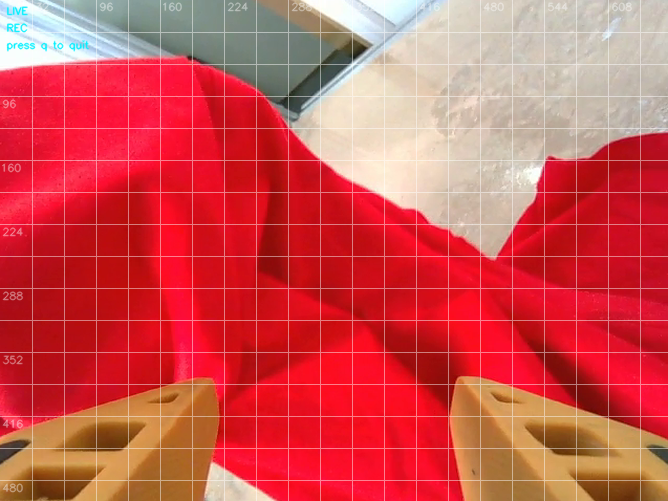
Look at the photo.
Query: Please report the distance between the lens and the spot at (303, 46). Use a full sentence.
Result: The picture puts the spot at (303, 46) at a depth of 300.8 centimetres.
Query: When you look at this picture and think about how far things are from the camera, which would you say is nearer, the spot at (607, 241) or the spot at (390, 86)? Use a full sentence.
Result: Comparing the spot at (607, 241) and the spot at (390, 86), the smaller distance from the camera belongs to the spot at (607, 241).
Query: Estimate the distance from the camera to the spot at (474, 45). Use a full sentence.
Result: Looking through the camera, the spot at (474, 45) is about 40.9 centimetres away.
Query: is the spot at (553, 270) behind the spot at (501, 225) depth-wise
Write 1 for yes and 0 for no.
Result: 0
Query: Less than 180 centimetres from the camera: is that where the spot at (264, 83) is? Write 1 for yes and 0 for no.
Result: 0
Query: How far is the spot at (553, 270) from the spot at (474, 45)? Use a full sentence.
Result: Going straight from the spot at (553, 270) to the spot at (474, 45) covers 26.3 centimetres.
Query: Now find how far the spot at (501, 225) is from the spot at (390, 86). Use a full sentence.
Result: Measured in 3D, the distance from the spot at (390, 86) to the spot at (501, 225) is 29.8 centimetres.
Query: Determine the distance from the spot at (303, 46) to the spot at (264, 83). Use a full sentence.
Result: The distance of the spot at (303, 46) from the spot at (264, 83) is about 62.5 centimetres.
